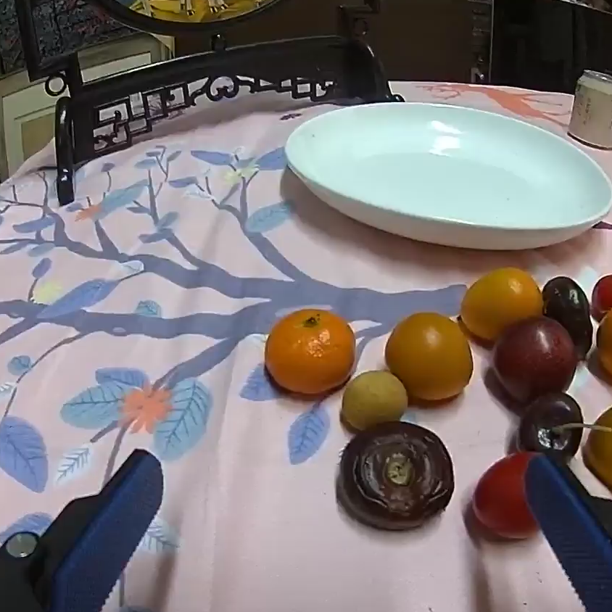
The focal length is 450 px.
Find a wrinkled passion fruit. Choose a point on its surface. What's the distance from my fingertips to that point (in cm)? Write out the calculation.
Where the fingertips would meet: at (340, 440), depth ~ 13.1 cm
Wrinkled passion fruit: at (396, 481), depth ~ 14.4 cm
Forward = object depth - fingertip depth = 14.4 - 13.1 = 1.3 cm
Right of the fingertips ~ 1.9 cm
Down from the fingertips ~ 1.8 cm
Distance = sqrt(forward**2 + right**2 + down**2) = sqrt(1.3**2 + 1.9**2 + 1.8**2) = 2.9 cm
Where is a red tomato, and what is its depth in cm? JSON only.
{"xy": [500, 504], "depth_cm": 13.1}
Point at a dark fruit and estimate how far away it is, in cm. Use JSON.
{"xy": [536, 360], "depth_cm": 17.0}
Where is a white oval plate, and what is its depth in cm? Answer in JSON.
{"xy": [456, 177], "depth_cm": 34.2}
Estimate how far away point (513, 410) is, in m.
0.18
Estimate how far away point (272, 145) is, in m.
0.41
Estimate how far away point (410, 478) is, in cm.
14.5
